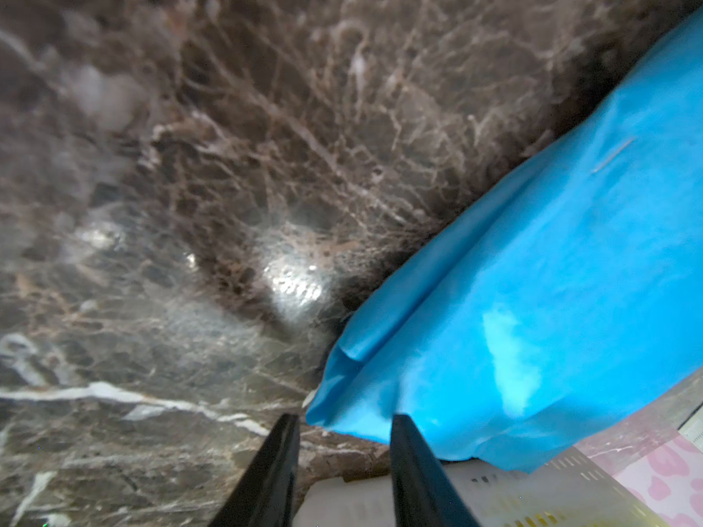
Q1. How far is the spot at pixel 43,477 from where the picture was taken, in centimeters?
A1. 10.7

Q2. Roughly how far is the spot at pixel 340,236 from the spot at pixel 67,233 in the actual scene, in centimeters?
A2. 6.5

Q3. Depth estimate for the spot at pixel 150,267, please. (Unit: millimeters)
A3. 75

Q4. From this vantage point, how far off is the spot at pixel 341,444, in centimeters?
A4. 16.2

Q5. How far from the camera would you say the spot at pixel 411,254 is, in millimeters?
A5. 99

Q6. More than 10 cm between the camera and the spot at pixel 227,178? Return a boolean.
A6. false

